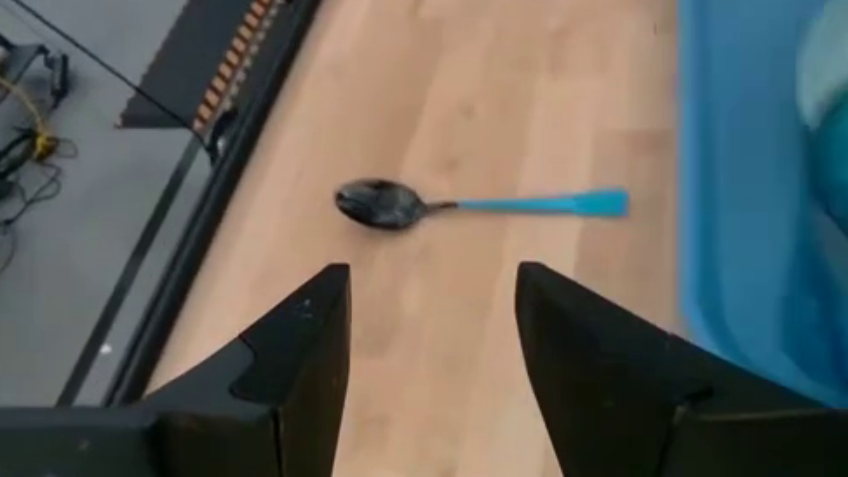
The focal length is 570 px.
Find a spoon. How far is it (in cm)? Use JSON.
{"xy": [380, 202], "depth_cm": 41.1}
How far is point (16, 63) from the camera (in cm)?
243.8
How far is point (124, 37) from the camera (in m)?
2.427
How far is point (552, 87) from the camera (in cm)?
42.8
